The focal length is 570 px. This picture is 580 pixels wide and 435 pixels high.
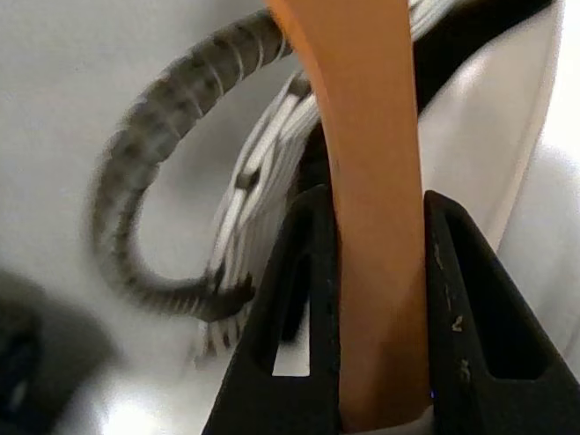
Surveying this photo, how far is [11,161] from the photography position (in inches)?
21.28

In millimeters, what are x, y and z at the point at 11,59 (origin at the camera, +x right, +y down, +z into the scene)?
(-238, -136, 511)

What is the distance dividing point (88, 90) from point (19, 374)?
27.3 centimetres

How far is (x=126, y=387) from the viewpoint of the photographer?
601 millimetres

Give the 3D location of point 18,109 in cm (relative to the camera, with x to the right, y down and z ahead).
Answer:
(-23.8, -9.5, 52.5)

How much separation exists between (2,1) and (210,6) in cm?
17.6

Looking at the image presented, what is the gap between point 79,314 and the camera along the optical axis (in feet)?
1.914

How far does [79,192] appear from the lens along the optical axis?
0.542 meters

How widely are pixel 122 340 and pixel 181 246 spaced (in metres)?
0.123

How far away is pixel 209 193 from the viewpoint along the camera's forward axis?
530 mm

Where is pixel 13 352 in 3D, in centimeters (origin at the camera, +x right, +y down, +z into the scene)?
(-25.1, 12.4, 54.0)

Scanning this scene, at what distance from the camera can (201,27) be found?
486 mm

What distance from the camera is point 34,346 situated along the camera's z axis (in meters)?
0.578

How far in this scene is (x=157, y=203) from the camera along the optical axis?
53.6 centimetres

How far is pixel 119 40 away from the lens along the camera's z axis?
0.497 m
